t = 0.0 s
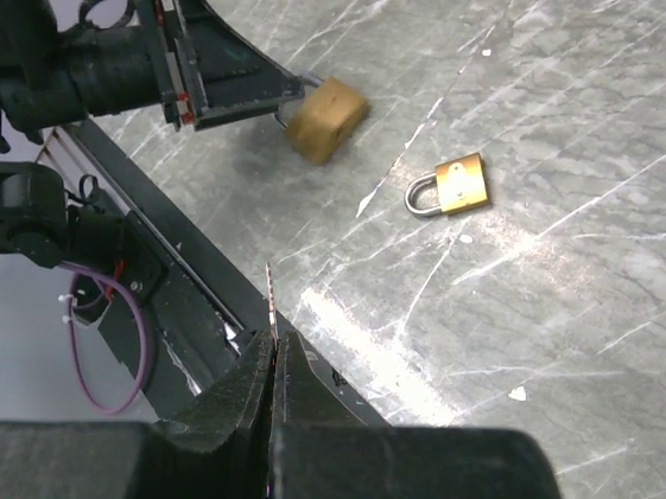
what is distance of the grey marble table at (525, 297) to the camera 0.292 m
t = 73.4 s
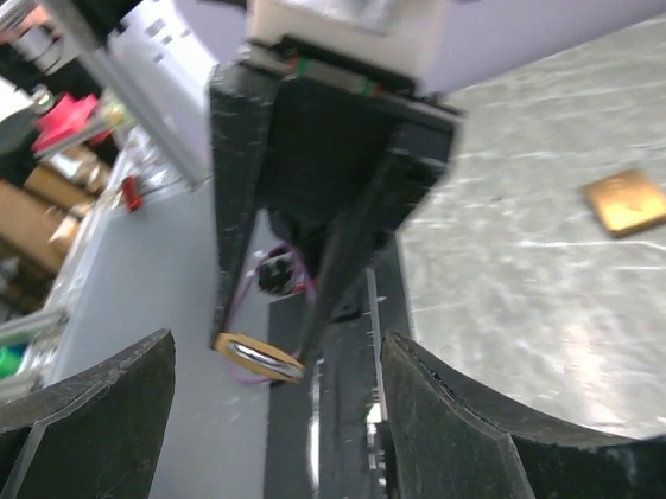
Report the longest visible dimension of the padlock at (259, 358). 0.040 m
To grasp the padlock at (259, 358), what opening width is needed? 0.014 m
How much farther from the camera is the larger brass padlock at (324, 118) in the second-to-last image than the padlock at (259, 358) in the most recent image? 0.189 m
